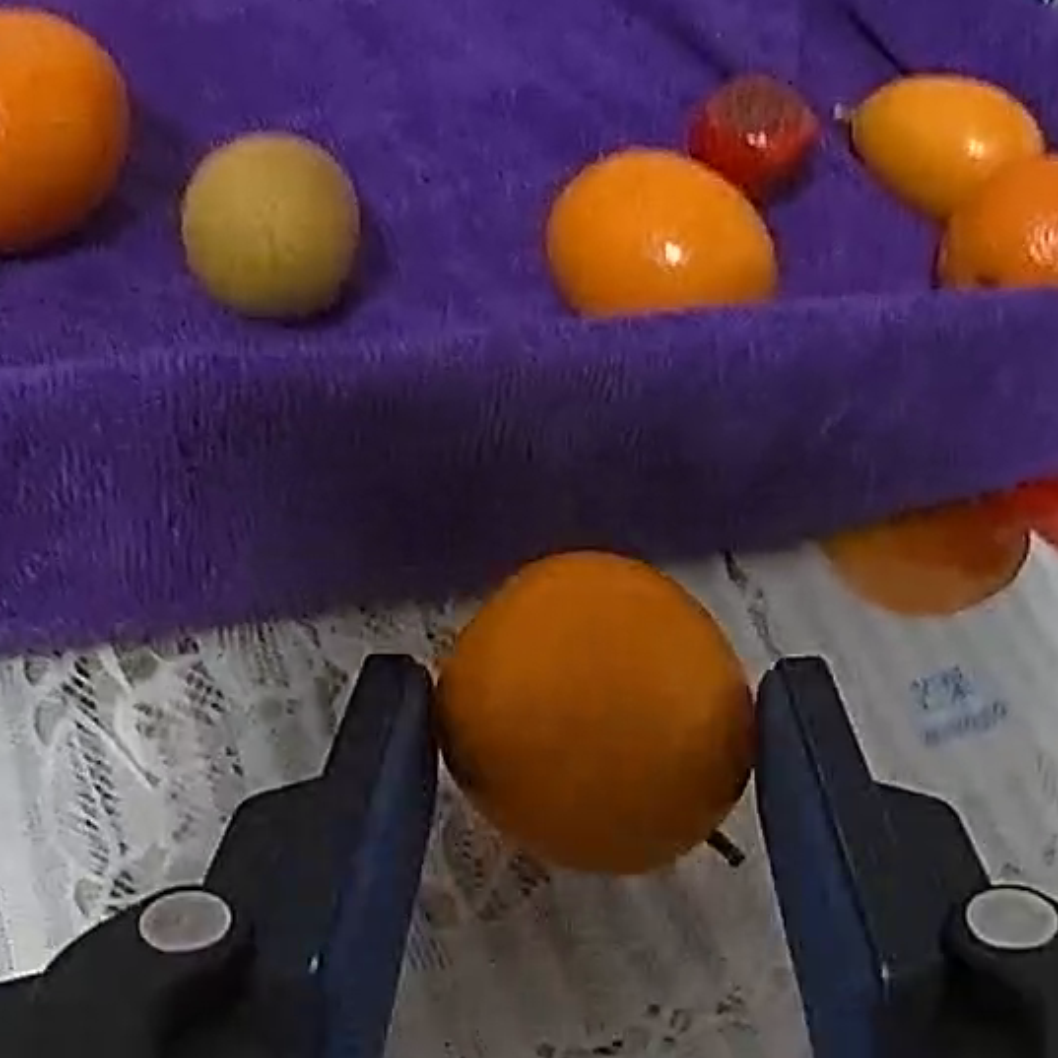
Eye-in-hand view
To focus on the yellow-green fruit near <268, 219> instead of the orange near <595, 708>, should a photographer set the lens nearer or farther?

Farther.

Suppose the picture is spun 180°: on which side of the orange near <595, 708> does the yellow-green fruit near <268, 219> land, right or left?

Right.

Reading this photo left to right like a line of text, which comes first, the orange near <595, 708> or the yellow-green fruit near <268, 219>?

The yellow-green fruit.

Using a camera frame where z increases straight out from the lens, is the z value of the yellow-green fruit near <268, 219> larger than that of the orange near <595, 708>?

Yes.

